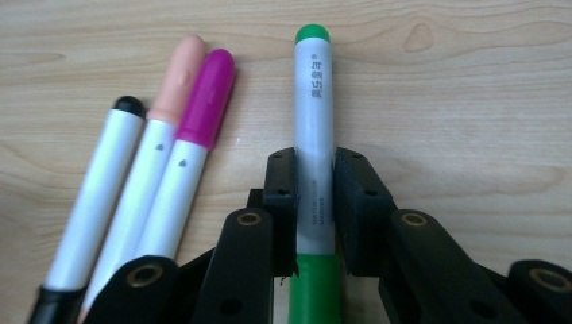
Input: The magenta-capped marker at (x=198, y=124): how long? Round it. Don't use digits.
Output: Four centimetres.
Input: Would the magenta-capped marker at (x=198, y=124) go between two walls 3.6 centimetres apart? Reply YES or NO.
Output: YES.
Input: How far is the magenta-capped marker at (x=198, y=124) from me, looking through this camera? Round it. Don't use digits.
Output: Twelve centimetres.
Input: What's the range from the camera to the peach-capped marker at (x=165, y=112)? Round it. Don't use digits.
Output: Thirteen centimetres.
